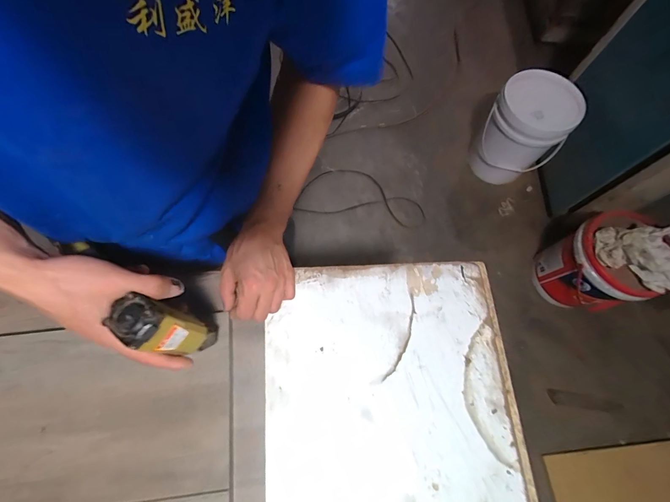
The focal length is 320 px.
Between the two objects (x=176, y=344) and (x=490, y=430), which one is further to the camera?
(x=490, y=430)

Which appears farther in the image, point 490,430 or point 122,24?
point 490,430

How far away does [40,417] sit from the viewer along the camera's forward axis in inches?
15.17

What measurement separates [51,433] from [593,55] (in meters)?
1.860

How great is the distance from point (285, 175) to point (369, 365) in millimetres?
280

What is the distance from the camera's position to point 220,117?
0.283 meters

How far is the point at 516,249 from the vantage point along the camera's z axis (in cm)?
135.7

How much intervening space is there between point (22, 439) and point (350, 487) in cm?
39.9

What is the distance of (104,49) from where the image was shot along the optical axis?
18.8cm

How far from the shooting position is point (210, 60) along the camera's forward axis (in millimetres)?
229

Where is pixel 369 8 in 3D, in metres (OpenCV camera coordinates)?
(0.028, -0.201, 0.261)

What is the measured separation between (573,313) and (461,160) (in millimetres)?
768

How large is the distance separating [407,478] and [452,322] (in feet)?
0.686

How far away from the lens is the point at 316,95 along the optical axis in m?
0.351

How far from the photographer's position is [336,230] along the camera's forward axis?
1382mm

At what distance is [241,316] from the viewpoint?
1.340 feet

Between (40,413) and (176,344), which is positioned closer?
(176,344)

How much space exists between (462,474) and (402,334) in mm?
184

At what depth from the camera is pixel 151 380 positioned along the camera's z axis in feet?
1.310

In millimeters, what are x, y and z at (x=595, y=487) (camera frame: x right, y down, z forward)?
(936, 851, 1134)

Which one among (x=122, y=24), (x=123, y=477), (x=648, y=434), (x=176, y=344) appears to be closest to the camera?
(x=122, y=24)

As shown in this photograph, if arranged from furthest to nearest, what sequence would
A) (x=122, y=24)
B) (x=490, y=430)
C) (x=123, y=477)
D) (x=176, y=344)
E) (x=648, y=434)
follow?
(x=648, y=434) → (x=490, y=430) → (x=123, y=477) → (x=176, y=344) → (x=122, y=24)

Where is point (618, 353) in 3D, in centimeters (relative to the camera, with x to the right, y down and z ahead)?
(99.5, 36.0, 110.9)
